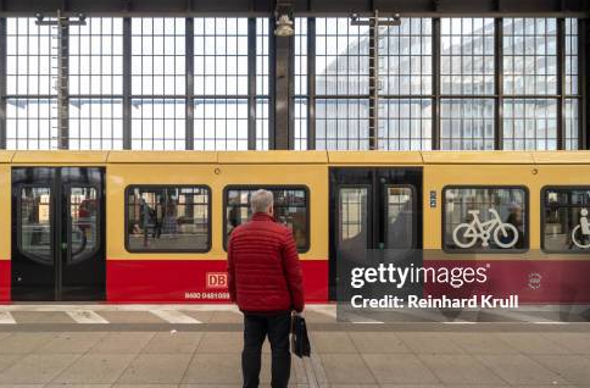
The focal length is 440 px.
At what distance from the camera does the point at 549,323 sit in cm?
735

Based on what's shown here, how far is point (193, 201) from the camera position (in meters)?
7.59

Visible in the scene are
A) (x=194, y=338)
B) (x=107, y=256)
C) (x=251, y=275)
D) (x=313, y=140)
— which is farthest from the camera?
(x=313, y=140)

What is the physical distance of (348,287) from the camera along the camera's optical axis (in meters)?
7.68

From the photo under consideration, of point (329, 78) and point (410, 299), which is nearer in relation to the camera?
point (410, 299)

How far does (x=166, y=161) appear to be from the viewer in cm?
760

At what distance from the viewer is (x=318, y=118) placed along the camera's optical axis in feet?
48.4

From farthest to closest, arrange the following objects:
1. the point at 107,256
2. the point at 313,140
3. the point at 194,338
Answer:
the point at 313,140
the point at 107,256
the point at 194,338

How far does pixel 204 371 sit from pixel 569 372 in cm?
416

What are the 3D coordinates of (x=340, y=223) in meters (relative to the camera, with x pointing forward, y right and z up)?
(7.72, 0.78, -0.52)

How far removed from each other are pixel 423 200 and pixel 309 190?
1.97m

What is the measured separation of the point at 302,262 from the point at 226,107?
8.46 metres

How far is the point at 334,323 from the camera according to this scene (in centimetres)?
707

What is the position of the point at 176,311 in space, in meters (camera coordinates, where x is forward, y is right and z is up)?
(7.58, -2.07, -2.05)

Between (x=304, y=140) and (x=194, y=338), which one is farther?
(x=304, y=140)

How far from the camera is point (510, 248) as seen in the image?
25.5 ft

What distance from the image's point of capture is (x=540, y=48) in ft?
49.9

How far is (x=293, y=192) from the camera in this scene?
7705 mm

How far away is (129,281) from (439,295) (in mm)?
5316

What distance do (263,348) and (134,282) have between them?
2.84 metres

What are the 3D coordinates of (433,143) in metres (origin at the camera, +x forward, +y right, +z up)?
(15.02, 4.55, 1.66)

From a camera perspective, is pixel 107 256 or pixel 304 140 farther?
pixel 304 140

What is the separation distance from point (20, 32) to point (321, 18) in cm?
997
